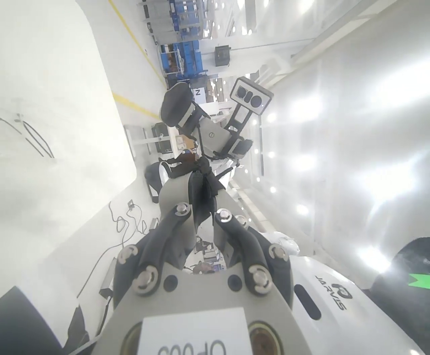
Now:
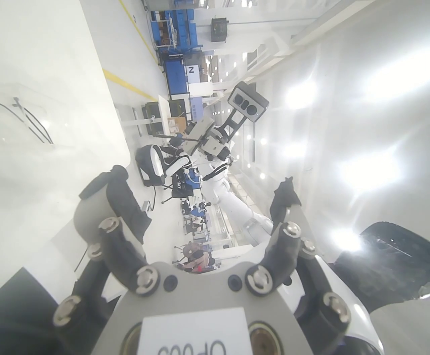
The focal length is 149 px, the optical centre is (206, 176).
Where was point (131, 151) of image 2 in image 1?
[140, 168]
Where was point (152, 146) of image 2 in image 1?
[161, 163]
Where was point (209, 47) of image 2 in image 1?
[213, 71]
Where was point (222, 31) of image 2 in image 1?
[225, 56]
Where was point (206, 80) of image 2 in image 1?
[212, 101]
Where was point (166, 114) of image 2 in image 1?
[174, 132]
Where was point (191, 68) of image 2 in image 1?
[198, 91]
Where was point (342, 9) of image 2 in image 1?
[338, 28]
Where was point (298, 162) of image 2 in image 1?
[310, 175]
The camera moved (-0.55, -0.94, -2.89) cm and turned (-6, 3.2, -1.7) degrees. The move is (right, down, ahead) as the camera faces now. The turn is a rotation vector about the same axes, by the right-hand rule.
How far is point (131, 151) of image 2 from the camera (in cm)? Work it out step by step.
Same point in image 1: (140, 168)
Lens distortion: small
Corrected for the turn = (140, 168) rotated by (6, -3.2, 1.7) degrees = (129, 150)
Parallax in x = 129 - 131 = -2 px, too small to triangulate
Depth by eye ≈ 233.6 cm
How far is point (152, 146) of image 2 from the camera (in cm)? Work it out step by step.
Same point in image 1: (161, 163)
Lens distortion: small
Corrected for the turn = (161, 163) rotated by (6, -3.2, 1.7) degrees = (152, 145)
Parallax in y = 145 - 146 = -1 px, too small to triangulate
Depth by eye ≈ 243.9 cm
